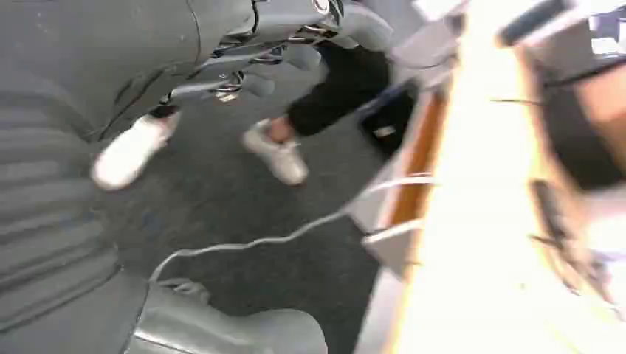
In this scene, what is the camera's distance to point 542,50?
1221 mm
